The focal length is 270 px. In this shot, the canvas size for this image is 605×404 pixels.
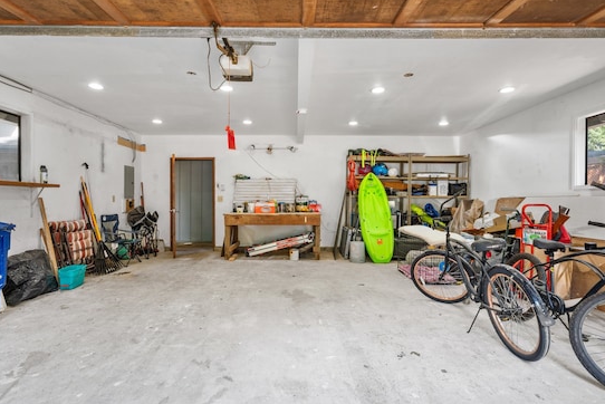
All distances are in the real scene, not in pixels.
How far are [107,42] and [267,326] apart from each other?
116 inches

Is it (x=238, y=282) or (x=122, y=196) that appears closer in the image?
(x=238, y=282)

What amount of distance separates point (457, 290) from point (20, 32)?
4548 mm

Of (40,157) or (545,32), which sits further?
(40,157)

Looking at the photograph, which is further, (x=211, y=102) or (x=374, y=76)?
(x=211, y=102)

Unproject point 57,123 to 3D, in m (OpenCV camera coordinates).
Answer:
(-3.72, -1.20, 4.06)

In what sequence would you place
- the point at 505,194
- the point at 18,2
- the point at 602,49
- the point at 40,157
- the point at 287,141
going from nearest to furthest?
1. the point at 18,2
2. the point at 602,49
3. the point at 40,157
4. the point at 505,194
5. the point at 287,141

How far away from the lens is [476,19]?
157 centimetres

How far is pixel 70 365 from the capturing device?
1.95 meters

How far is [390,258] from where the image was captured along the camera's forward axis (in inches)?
203

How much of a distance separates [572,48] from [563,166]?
1.87 meters

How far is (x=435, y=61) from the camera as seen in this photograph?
269cm

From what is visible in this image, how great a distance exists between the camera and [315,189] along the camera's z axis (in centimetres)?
618

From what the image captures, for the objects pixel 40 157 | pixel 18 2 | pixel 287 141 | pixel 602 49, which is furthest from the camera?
pixel 287 141

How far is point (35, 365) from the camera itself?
1.95 meters

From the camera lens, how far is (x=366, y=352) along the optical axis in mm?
2137

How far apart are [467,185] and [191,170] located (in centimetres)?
667

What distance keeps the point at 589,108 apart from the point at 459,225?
101 inches

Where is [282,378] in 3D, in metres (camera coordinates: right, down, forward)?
(-0.13, 1.17, 1.82)

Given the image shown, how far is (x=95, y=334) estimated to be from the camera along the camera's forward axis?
2.39 meters

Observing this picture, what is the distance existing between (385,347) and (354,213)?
3.87 metres

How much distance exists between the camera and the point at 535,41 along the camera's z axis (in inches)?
90.9

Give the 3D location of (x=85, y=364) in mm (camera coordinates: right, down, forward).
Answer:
(-1569, 1172, 1967)
